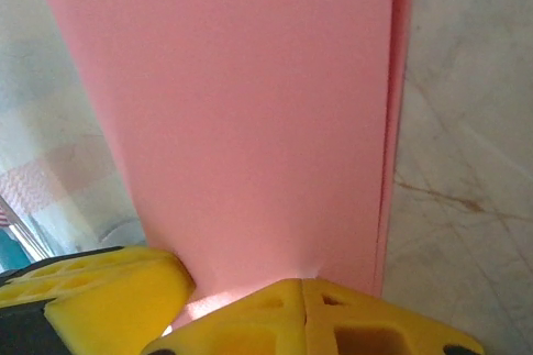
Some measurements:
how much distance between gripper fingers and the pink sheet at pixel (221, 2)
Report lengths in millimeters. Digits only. 63
